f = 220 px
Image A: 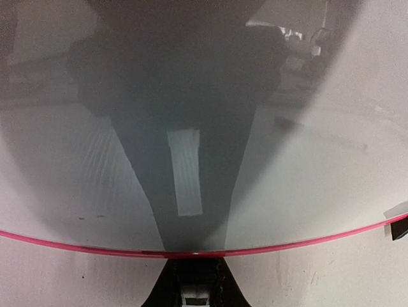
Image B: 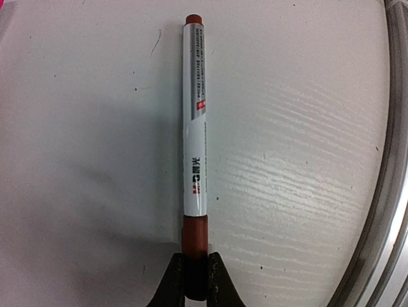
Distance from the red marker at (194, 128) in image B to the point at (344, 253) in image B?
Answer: 0.109 metres
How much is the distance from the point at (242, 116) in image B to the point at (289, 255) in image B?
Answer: 0.076 metres
